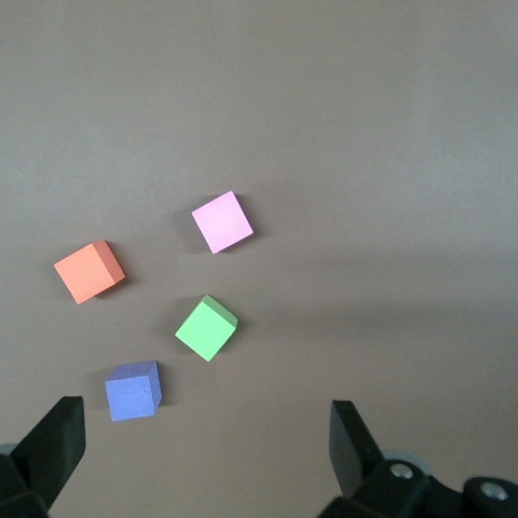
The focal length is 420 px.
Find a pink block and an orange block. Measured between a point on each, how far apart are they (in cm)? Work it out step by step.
Pink block: pixel (222, 221), depth ≈ 54.6 cm
Orange block: pixel (91, 270), depth ≈ 55.7 cm
Offset in the image plane ≈ 18.7 cm
Depth offset = 55.7 - 54.6 = 1.1 cm
Total distance = sqrt(offset in the image plane^2 + depth offset^2) = sqrt(18.7^2 + 1.1^2) = 18.7 cm
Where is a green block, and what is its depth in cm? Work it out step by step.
Location: (210, 324)
Opposite edges: (191, 314), (224, 341)
Apparent span = sqrt((224 - 191)^2 + (341 - 314)^2) = 43 px
Physical span ≈ 5.9 cm
Distance = focal length * physical span / apparent span = 420 * 5.9 / 43 = 57.6 cm
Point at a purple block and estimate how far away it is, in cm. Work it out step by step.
Location: (134, 389)
Opposite edges: (129, 363), (137, 417)
Apparent span = sqrt((137 - 129)^2 + (417 - 363)^2) = 55 px
Physical span ≈ 7.9 cm
Distance = focal length * physical span / apparent span = 420 * 7.9 / 55 = 60.3 cm
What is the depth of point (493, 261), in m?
0.618
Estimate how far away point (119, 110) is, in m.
0.590
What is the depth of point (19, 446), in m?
0.115
